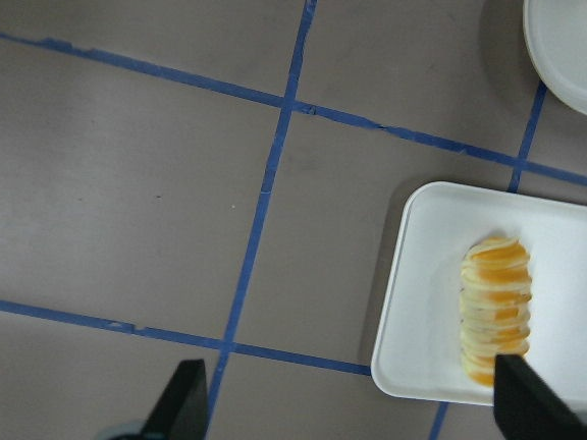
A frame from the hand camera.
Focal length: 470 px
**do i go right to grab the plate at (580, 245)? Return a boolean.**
True

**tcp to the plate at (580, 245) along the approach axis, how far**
329 mm.

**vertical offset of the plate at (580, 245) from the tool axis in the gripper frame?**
Down by 31 mm.

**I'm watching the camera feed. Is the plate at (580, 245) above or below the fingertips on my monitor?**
Above.

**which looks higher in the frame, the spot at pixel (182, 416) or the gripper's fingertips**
The gripper's fingertips.

